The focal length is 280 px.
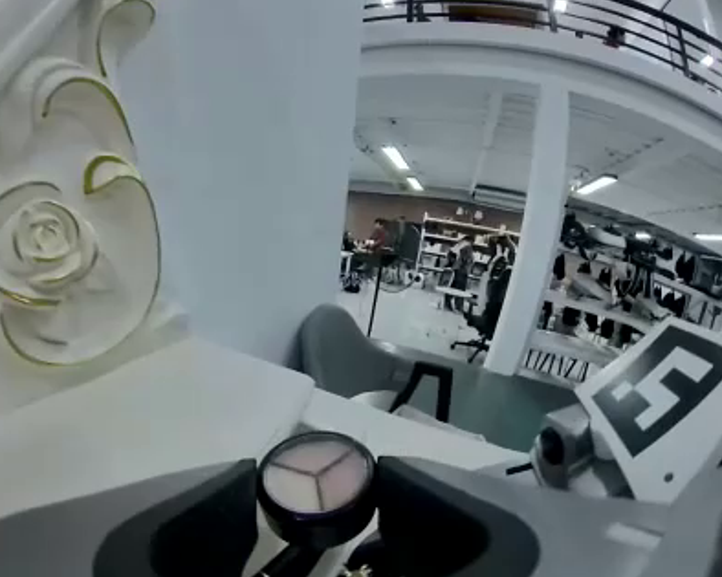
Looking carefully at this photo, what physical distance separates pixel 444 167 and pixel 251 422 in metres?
4.438

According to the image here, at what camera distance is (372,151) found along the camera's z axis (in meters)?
3.798

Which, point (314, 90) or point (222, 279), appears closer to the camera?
point (222, 279)

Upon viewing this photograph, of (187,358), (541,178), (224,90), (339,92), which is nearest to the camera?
(187,358)

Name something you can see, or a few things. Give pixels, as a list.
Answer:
- round compact (314, 477)

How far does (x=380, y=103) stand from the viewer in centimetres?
300.0

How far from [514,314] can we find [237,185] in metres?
2.559

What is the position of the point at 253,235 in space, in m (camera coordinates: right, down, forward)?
(-0.136, -0.071, 0.340)

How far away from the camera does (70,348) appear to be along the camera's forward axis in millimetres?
114

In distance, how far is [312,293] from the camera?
544 millimetres

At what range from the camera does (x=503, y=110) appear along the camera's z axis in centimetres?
262.4

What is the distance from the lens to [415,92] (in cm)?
264.3

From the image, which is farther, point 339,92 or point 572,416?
point 339,92

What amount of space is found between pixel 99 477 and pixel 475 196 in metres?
4.795

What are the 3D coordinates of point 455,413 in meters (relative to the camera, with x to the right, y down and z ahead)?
(0.697, 0.872, 1.828)

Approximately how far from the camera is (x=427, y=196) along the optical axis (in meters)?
4.367

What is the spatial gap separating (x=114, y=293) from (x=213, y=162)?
17.6 centimetres

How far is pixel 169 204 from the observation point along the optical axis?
0.693ft
